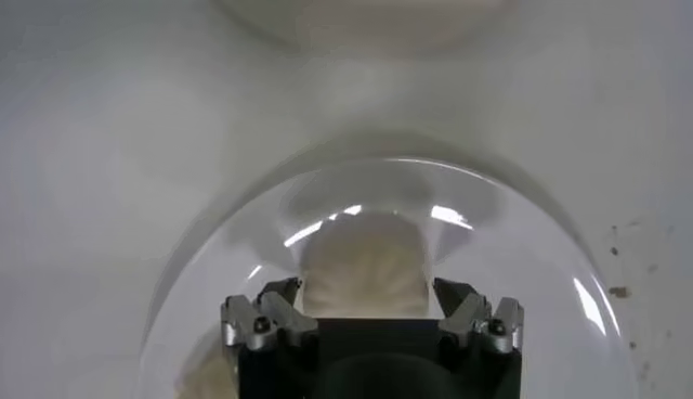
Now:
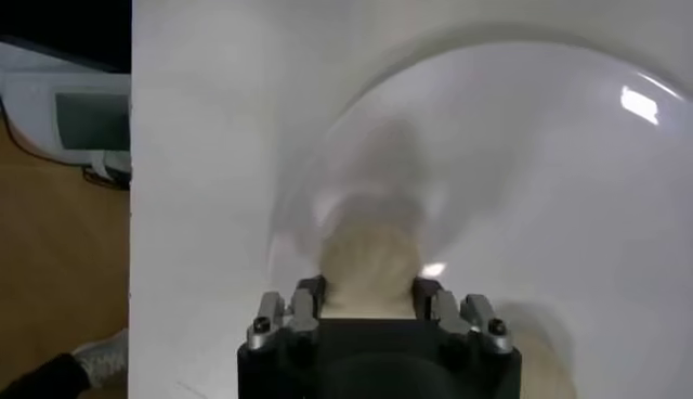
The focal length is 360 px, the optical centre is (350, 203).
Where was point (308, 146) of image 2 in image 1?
[181, 271]
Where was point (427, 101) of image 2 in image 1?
[291, 220]
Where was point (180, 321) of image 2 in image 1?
out of view
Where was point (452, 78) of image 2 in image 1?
[312, 196]
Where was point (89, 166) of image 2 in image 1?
out of view
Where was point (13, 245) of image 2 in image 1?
out of view
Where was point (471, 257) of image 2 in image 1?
hidden
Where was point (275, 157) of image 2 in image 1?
[147, 286]
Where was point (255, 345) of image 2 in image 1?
on the gripper
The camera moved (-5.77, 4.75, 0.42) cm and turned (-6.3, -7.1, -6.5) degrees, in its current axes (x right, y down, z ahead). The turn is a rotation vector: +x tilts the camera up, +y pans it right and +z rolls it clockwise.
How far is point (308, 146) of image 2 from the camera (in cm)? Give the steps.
In image 1: (181, 271)
Lens distortion: small
Without the rotation = (181, 271) rotated by (6.3, 7.1, 6.5) degrees = (230, 213)
Shift in x = 230 - 308 = -78 px
Pixels from centre = 230 - 350 = -120 px
Depth = (focal length × move right - pixels from centre × move ahead) / shift = (360 × (-5.77) - (-120) × 0.42) / (-78) = (-2077.2 - (-50.4)) / (-78) = -2026.8 / (-78) = 26.0 cm
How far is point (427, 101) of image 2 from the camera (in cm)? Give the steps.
In image 1: (291, 220)
Lens distortion: small
Without the rotation = (291, 220) rotated by (6.3, 7.1, 6.5) degrees = (337, 176)
Shift in x = 337 - 427 = -90 px
Pixels from centre = 337 - 350 = -13 px
Depth = (focal length × move right - pixels from centre × move ahead) / shift = (360 × (-5.77) - (-13) × 0.42) / (-90) = (-2077.2 - (-5.46)) / (-90) = -2071.74 / (-90) = 23.0 cm
